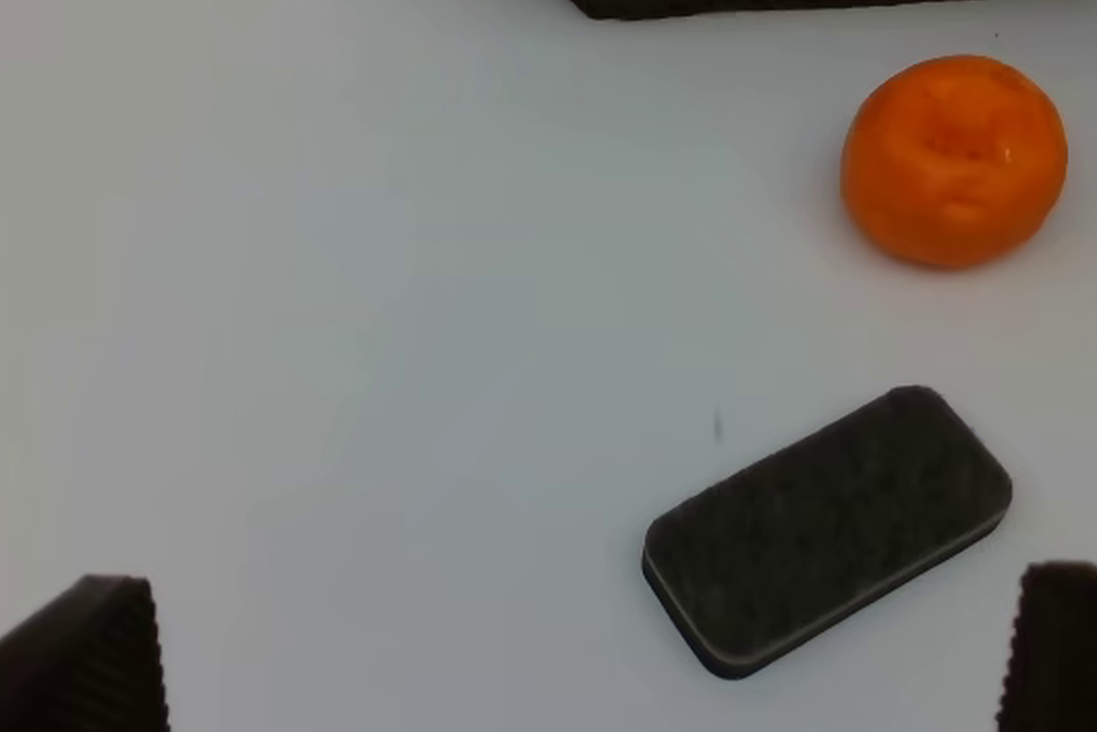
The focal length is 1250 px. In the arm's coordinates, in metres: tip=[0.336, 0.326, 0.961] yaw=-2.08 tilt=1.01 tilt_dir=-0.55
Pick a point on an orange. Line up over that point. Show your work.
Orange: at (954, 160)
Going straight down, the gripper lands: below the picture
Offset right in the picture ≈ 0.145 m
Offset up in the picture ≈ 0.231 m
Picture right, in the arm's axes = (cos(yaw), sin(yaw)) = (cos(-2.08), sin(-2.08)) = (-0.487, -0.873)
Picture up, in the arm's axes = (-sin(yaw), cos(yaw)) = (0.873, -0.487)
Move = offset right × picture right + offset up × picture up = 0.145 × (-0.487, -0.873) + 0.231 × (0.873, -0.487) = (0.131, -0.239) m
New position = tip + move = (0.336, 0.326) + (0.131, -0.239) = (0.467, 0.087) m
Length of the move = √(0.131² + (-0.239)²) = 0.273 m
Lined up before moving (within 0.02 m)? 0.273 ≥ 0.02, so no
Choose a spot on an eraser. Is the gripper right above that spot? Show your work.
Eraser: at (830, 523)
Going straight down, the gripper lands: below the picture
Offset right in the picture ≈ 0.096 m
Offset up in the picture ≈ 0.114 m
Picture right, in the arm's axes = (cos(yaw), sin(yaw)) = (cos(-2.08), sin(-2.08)) = (-0.487, -0.873)
Picture up, in the arm's axes = (-sin(yaw), cos(yaw)) = (0.873, -0.487)
Move = offset right × picture right + offset up × picture up = 0.096 × (-0.487, -0.873) + 0.114 × (0.873, -0.487) = (0.053, -0.139) m
New position = tip + move = (0.336, 0.326) + (0.053, -0.139) = (0.389, 0.187) m
Length of the move = √(0.053² + (-0.139)²) = 0.149 m
Lined up (within 0.02 m)? 0.149 ≥ 0.02, so no
